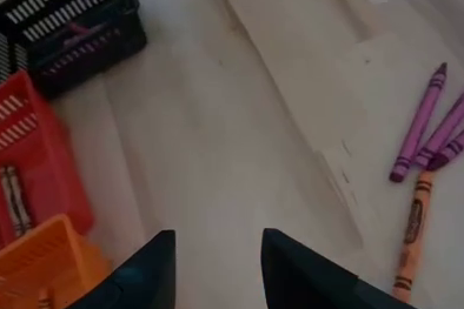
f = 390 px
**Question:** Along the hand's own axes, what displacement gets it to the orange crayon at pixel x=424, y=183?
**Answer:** Right: 140 millimetres / down: 31 millimetres / forward: 125 millimetres.

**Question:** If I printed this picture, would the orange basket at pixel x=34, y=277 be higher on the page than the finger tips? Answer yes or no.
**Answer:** No.

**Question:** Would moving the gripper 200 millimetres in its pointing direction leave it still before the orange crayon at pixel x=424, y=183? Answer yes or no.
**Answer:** No.

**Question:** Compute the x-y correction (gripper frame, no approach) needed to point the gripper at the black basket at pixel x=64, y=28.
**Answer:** Left: 139 millimetres / up: 62 millimetres.

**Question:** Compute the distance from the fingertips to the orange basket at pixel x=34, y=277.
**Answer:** Around 232 millimetres.

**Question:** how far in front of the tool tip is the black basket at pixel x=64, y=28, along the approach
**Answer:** Around 348 millimetres.

